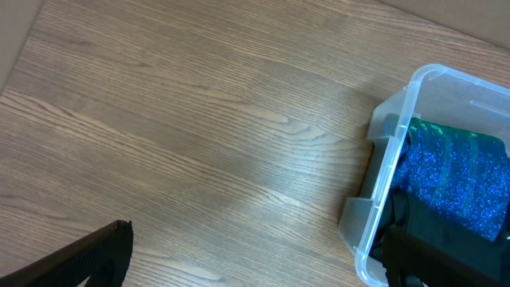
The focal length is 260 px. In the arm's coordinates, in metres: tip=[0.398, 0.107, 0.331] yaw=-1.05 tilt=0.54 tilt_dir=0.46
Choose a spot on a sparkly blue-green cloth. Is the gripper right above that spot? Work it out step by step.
Sparkly blue-green cloth: pixel (452, 171)
Going straight down, the gripper lands at: (248, 181)
Error right in the image ≈ 0.299 m
Error up in the image ≈ 0.021 m
Image right, in the arm's axes = (cos(yaw), sin(yaw)) = (cos(-1.05), sin(-1.05)) = (0.498, -0.867)
Image up, in the arm's axes = (-sin(yaw), cos(yaw)) = (0.867, 0.498)
Move = error right × image right + error up × image up = 0.299 × (0.498, -0.867) + 0.021 × (0.867, 0.498) = (0.167, -0.249) m
New position = tip + move = (0.398, 0.107) + (0.167, -0.249) = (0.565, -0.142) m
Length of the move = √(0.167² + (-0.249)²) = 0.300 m
Lined up (within 0.02 m)? 0.300 ≥ 0.02, so no
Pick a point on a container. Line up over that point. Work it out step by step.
Container: pixel (447, 98)
Going straight down, the gripper lands at: (248, 181)
Error right in the image ≈ 0.275 m
Error up in the image ≈ 0.121 m
Image right, in the arm's axes = (cos(yaw), sin(yaw)) = (cos(-1.05), sin(-1.05)) = (0.498, -0.867)
Image up, in the arm's axes = (-sin(yaw), cos(yaw)) = (0.867, 0.498)
Move = error right × image right + error up × image up = 0.275 × (0.498, -0.867) + 0.121 × (0.867, 0.498) = (0.242, -0.178) m
New position = tip + move = (0.398, 0.107) + (0.242, -0.178) = (0.640, -0.071) m
Length of the move = √(0.242² + (-0.178)²) = 0.300 m
Lined up to begin with (within 0.02 m)? 0.300 ≥ 0.02, so no
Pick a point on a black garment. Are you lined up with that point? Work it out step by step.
Black garment: pixel (482, 254)
Going straight down, the gripper lands at: (248, 181)
Error right in the image ≈ 0.322 m
Error up in the image ≈ -0.094 m
Image right, in the arm's axes = (cos(yaw), sin(yaw)) = (cos(-1.05), sin(-1.05)) = (0.498, -0.867)
Image up, in the arm's axes = (-sin(yaw), cos(yaw)) = (0.867, 0.498)
Move = error right × image right + error up × image up = 0.322 × (0.498, -0.867) + (-0.094) × (0.867, 0.498) = (0.079, -0.326) m
New position = tip + move = (0.398, 0.107) + (0.079, -0.326) = (0.477, -0.219) m
Length of the move = √(0.079² + (-0.326)²) = 0.335 m
Lined up (within 0.02 m)? 0.335 ≥ 0.02, so no
